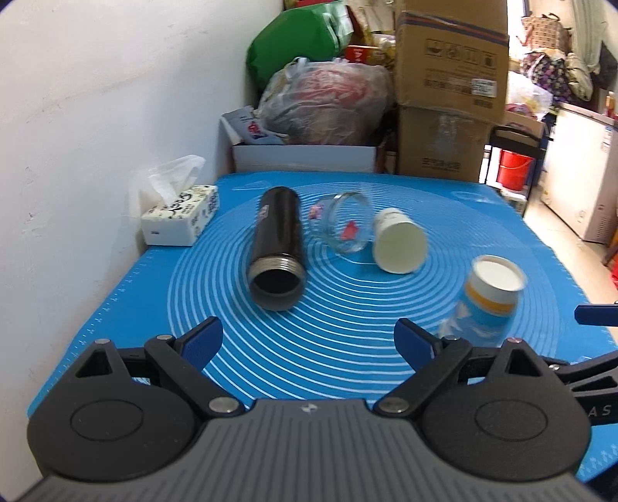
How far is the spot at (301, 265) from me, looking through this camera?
Roughly 11.4 inches.
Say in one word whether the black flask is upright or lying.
Lying
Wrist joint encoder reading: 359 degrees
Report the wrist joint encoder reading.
359 degrees
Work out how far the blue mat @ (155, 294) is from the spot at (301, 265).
Just about 7.7 inches.
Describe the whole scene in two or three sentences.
A blue surface patterned with pale curved lines holds a black flask, a clear glass container, a white cup, a blue and white cup and a box of tissues. Cardboard boxes and a filled plastic bag are piled at the far end, beside a white wall on the left. The two jaws of a black gripper with blue pads are in the foreground.
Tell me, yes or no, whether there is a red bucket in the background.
Yes, there is.
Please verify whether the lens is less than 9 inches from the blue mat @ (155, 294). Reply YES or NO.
NO
